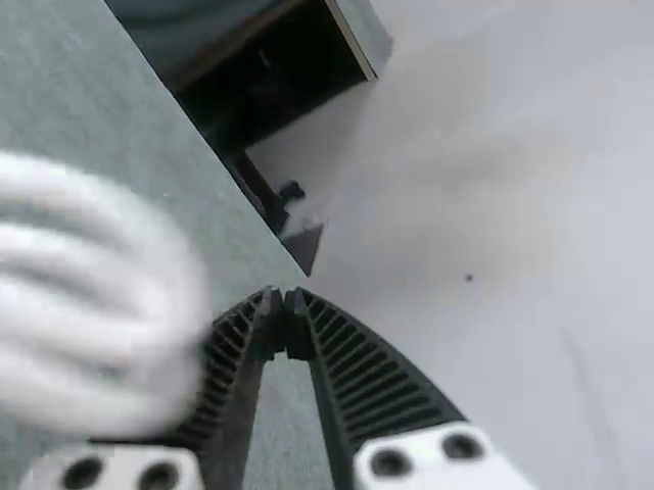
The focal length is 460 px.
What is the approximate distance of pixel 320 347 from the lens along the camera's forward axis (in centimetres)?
11.0

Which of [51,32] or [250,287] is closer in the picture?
[51,32]

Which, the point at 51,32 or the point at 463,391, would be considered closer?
the point at 51,32

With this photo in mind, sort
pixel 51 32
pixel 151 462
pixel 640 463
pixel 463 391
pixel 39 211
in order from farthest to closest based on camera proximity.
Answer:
pixel 463 391
pixel 640 463
pixel 51 32
pixel 39 211
pixel 151 462

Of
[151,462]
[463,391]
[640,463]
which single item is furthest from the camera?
[463,391]

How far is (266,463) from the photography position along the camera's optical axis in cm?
36.0

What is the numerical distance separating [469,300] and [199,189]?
1.933 feet

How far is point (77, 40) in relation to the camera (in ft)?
1.17

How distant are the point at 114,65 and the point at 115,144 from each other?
0.257ft

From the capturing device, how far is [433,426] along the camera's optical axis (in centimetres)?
8.3

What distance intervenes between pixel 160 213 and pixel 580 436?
57.7 centimetres

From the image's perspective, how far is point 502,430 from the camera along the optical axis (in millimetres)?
652

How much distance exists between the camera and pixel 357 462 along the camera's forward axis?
2.96 inches

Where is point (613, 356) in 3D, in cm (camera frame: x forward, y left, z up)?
(63.8, -39.8, -16.0)

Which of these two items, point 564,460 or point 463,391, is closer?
point 564,460

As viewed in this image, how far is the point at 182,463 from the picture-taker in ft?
0.23

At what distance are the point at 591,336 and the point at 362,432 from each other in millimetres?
716

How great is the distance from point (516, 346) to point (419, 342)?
16.6cm

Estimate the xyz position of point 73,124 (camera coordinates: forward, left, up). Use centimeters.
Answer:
(32.4, 17.3, 8.0)

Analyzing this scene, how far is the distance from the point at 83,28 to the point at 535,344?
0.70m

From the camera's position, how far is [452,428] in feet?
0.27

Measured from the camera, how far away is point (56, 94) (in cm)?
32.2

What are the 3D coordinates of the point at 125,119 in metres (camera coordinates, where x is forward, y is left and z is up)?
(0.368, 0.155, 0.094)
